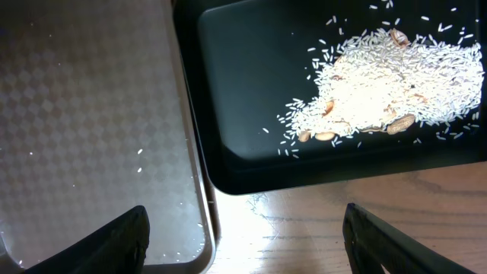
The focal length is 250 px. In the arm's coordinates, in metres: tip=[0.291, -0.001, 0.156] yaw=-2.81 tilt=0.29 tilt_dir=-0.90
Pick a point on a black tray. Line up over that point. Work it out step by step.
Black tray: pixel (246, 38)
Spot straight below the gripper: (257, 144)
Error right in the image ≈ -0.011 m
Error up in the image ≈ 0.105 m
Image right, in the arm's axes = (cos(yaw), sin(yaw)) = (cos(-2.81), sin(-2.81)) = (-0.946, -0.326)
Image up, in the arm's axes = (-sin(yaw), cos(yaw)) = (0.326, -0.946)
Move = error right × image right + error up × image up = -0.011 × (-0.946, -0.326) + 0.105 × (0.326, -0.946) = (0.045, -0.096) m
Target = tip + move = (0.291, -0.001) + (0.045, -0.096) = (0.336, -0.097) m
Length of the move = √(0.045² + (-0.096)²) = 0.106 m
Lined up to begin with (within 0.02 m)? 0.106 ≥ 0.02, so no
